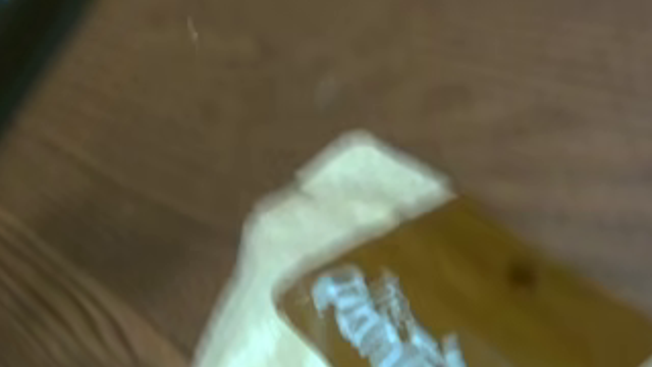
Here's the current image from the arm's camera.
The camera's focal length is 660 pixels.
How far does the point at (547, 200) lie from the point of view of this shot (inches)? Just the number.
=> 7.6
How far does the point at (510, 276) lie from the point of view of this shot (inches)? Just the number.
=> 6.6
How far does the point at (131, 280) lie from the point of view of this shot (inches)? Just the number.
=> 9.8
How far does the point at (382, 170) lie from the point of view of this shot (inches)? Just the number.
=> 8.2
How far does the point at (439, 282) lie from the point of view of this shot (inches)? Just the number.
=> 6.5
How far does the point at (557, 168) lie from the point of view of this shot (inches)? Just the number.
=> 7.8
